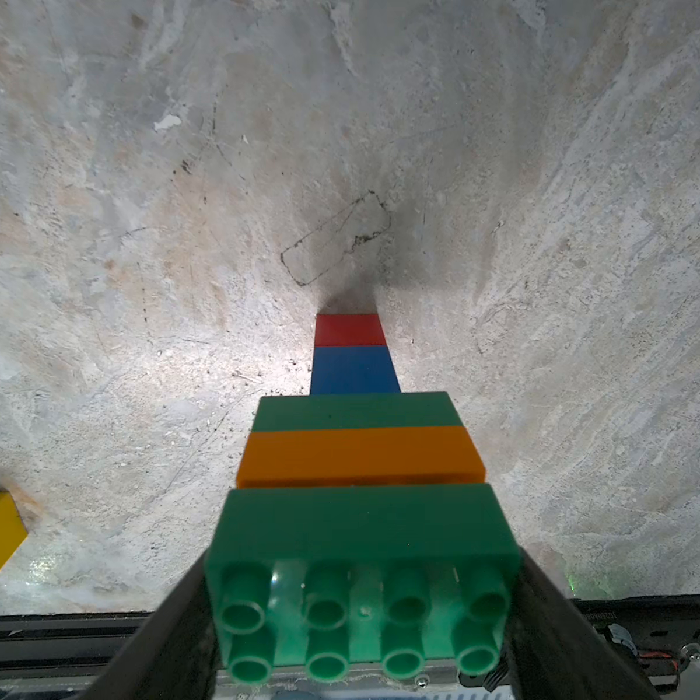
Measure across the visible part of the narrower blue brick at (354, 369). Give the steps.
Actual size ≈ 3.2 cm
Opposite edges: (312, 370), (394, 369)
Apparent size = √((394 − 312)² + (370 − 369)²) = 82 px
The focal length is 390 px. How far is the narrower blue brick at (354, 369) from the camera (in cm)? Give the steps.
Depth = focal length × actual size / apparent size = 390 × 3.2 / 82 = 15.2 cm
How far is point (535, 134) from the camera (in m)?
0.179
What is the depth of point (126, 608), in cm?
27.0
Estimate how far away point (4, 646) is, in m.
0.269
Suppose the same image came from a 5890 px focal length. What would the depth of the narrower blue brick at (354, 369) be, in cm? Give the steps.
Depth = focal length × actual size / apparent size = 5890 × 3.2 / 82 = 229.9 cm
